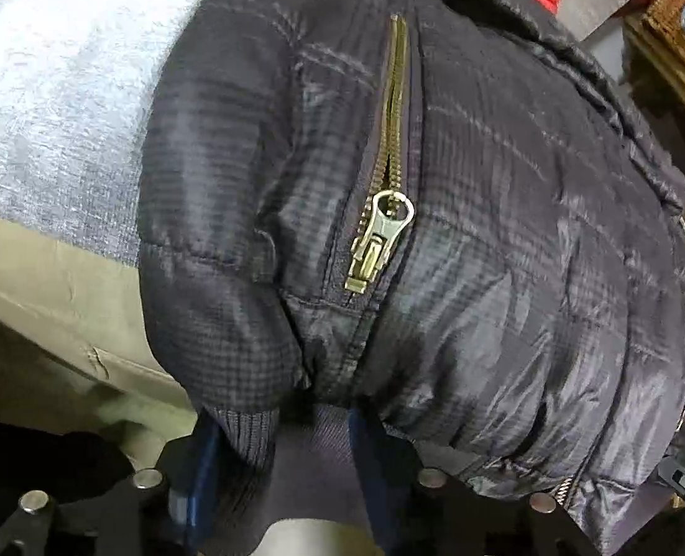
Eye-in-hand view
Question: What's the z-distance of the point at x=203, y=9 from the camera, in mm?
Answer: 99 millimeters

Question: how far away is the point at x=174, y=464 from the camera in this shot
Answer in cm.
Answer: 7 centimeters

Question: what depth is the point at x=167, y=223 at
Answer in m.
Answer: 0.08 meters

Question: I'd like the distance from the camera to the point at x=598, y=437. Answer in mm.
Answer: 163 millimeters

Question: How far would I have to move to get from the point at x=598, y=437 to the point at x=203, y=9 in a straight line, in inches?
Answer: 10 inches

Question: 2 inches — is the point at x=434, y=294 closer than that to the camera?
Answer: no

